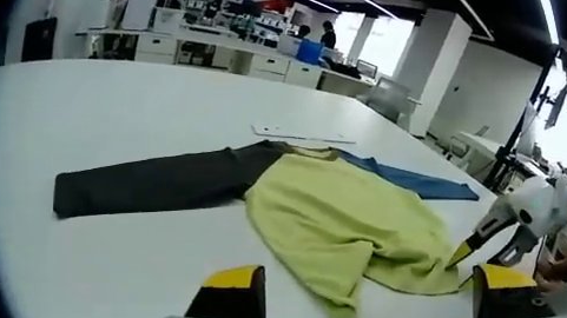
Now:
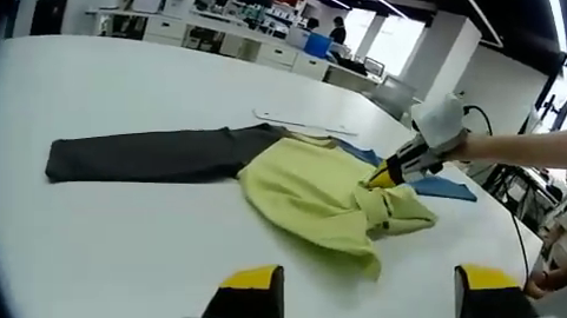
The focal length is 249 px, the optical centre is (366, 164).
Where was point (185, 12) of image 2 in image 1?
[175, 27]
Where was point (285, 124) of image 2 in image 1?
[286, 138]
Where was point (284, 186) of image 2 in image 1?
[289, 205]
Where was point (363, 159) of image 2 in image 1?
[365, 168]
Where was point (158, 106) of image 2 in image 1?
[156, 130]
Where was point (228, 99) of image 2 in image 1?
[225, 117]
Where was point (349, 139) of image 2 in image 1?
[349, 148]
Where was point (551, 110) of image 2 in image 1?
[546, 101]
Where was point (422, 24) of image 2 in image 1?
[412, 23]
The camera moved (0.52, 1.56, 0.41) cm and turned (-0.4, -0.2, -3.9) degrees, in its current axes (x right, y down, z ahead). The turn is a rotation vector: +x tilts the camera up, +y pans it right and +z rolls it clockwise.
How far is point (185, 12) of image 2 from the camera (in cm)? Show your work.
Match in image 1: (175, 27)
Lens distortion: too large to triangulate
Depth ≈ 142.1 cm
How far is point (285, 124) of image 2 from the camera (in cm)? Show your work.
Match in image 1: (286, 138)
Lens distortion: small
Corrected for the turn = (286, 138) rotated by (0.4, 0.2, 3.9) degrees = (289, 131)
Shift in y = 131 - 124 = 7 px, too small to triangulate
Depth ≈ 53.8 cm
